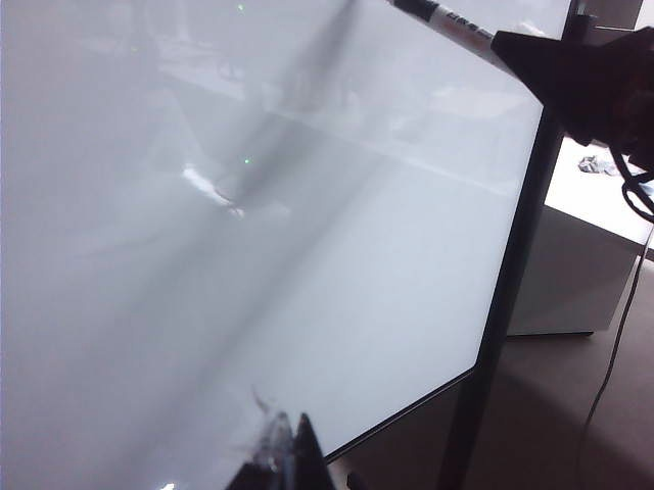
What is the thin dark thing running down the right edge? It is a cable.
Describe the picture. A black gripper holds a marker near the top of a large, glossy whiteboard with a dark frame, with a cable hanging at the right.
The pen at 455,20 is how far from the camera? Around 0.293 m.
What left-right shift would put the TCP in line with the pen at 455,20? Right by 0.082 m.
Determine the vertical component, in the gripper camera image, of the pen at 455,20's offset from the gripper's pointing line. Up by 0.061 m.
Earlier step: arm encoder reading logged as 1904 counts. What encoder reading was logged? 1904 counts
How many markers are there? There is one marker.
